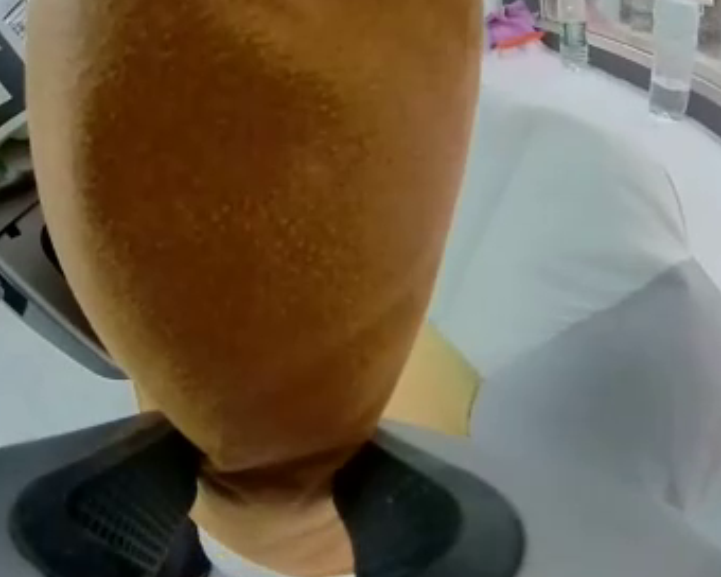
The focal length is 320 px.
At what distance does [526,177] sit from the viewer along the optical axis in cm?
42.1

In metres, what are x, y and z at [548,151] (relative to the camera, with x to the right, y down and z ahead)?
(0.259, -0.174, 0.400)

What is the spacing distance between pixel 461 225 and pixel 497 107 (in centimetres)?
18.5

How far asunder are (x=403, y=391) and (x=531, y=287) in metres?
0.241

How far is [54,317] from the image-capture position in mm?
97

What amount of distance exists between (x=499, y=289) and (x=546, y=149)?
0.202m

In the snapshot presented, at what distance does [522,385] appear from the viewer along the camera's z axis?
1.404ft

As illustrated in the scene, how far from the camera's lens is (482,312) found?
0.501 m

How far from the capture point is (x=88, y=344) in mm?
107

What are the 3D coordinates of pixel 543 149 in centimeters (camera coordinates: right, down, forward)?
(25.5, -17.8, 40.3)

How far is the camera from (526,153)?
41.7cm

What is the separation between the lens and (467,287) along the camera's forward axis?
1.691ft

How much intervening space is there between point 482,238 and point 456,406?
0.250 meters

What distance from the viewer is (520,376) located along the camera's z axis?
0.437 m

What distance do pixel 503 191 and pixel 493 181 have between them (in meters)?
0.022

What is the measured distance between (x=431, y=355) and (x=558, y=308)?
0.215 m

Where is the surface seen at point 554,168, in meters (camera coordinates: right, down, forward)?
(0.262, -0.149, 0.397)

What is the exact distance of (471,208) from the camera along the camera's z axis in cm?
48.4
